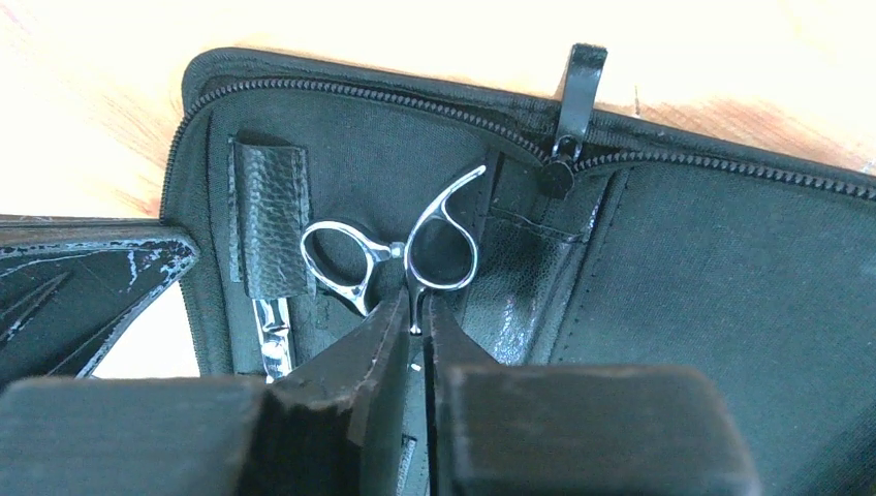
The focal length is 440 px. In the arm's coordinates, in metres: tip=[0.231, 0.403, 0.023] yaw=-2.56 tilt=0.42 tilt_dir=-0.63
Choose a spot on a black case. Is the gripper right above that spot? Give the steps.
Black case: pixel (680, 250)
Spot straight below the gripper: (415, 298)
Offset right in the picture ≈ 0.077 m
Offset up in the picture ≈ 0.025 m
Picture right, in the arm's axes = (cos(yaw), sin(yaw)) = (cos(-2.56), sin(-2.56)) = (-0.836, -0.549)
Picture up, in the arm's axes = (-sin(yaw), cos(yaw)) = (0.549, -0.836)
Move = offset right × picture right + offset up × picture up = 0.077 × (-0.836, -0.549) + 0.025 × (0.549, -0.836) = (-0.051, -0.063) m
Target = tip + move = (0.231, 0.403) + (-0.051, -0.063) = (0.180, 0.340) m
Length of the move = √((-0.051)² + (-0.063)²) = 0.081 m
Lined up (within 0.02 m)? 0.081 ≥ 0.02, so no
